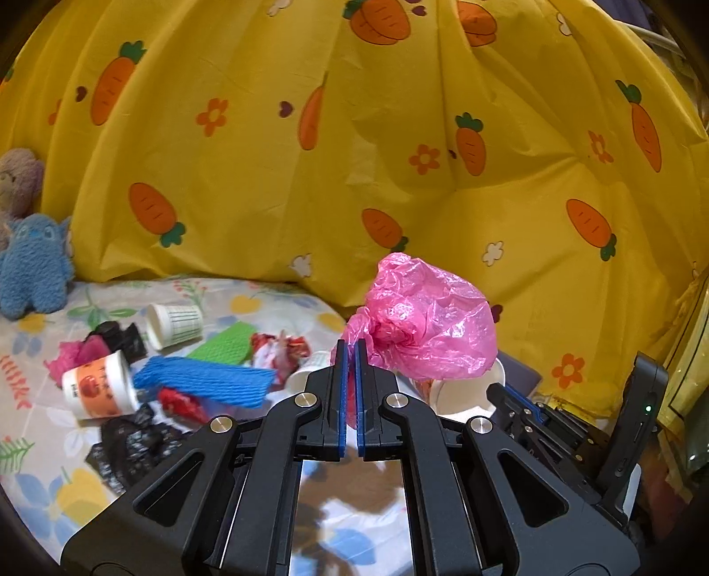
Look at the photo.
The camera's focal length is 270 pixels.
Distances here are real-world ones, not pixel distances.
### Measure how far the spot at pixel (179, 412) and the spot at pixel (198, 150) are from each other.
474 millimetres

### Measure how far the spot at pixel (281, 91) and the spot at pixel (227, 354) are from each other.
444 millimetres

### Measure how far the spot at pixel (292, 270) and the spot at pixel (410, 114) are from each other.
465 millimetres

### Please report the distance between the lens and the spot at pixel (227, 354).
335 millimetres

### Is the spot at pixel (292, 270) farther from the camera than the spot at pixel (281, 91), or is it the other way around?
the spot at pixel (292, 270)

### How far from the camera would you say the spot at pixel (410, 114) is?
549 millimetres

